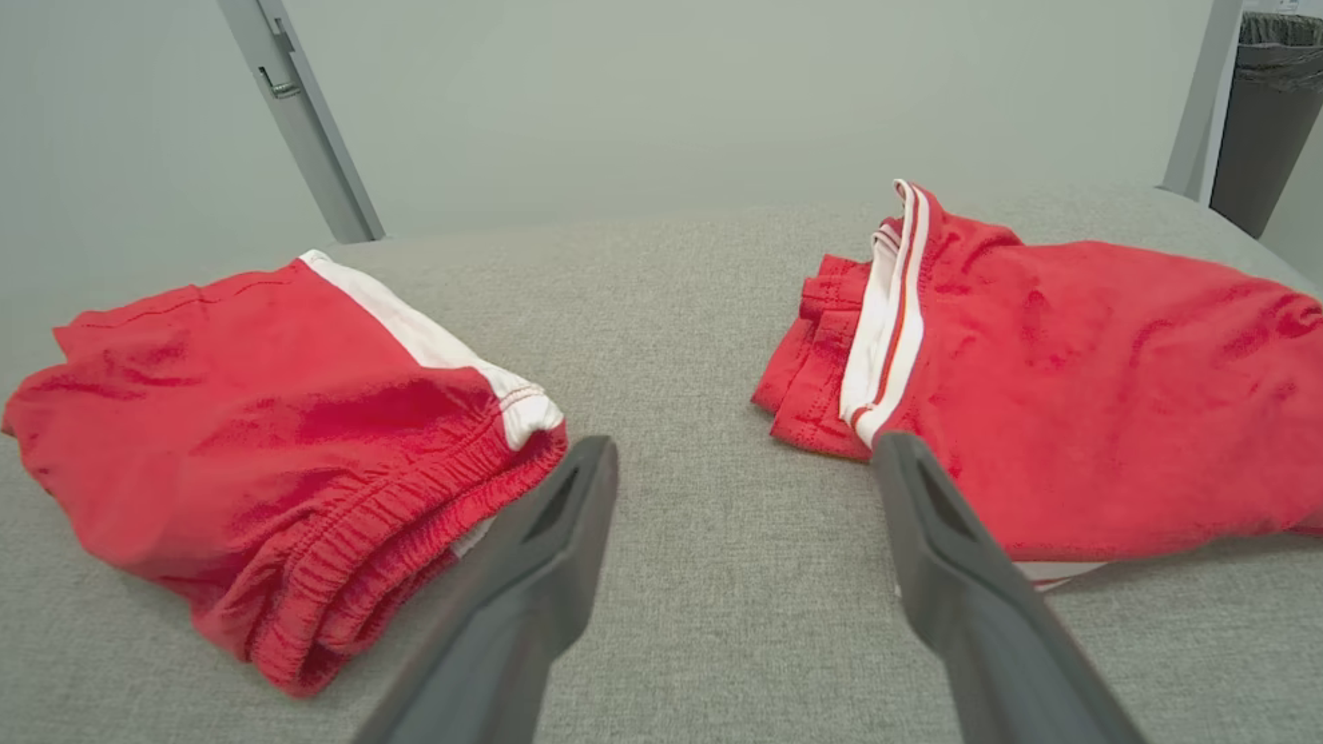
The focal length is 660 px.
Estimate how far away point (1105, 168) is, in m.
0.689
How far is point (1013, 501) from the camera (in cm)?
19.7
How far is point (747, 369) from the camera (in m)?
0.292
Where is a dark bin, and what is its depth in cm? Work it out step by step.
Location: (1278, 120)
Opposite edges: (1267, 220), (1304, 18)
Span in the image = √((1304 − 1267)² + (220 − 18)²) = 205 px
Real span ≈ 30.0 cm
Distance = focal length × real span / span in the image = 660 × 30.0 / 205 = 96.6 cm
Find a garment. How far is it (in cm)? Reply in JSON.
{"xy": [1141, 398], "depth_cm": 22.1}
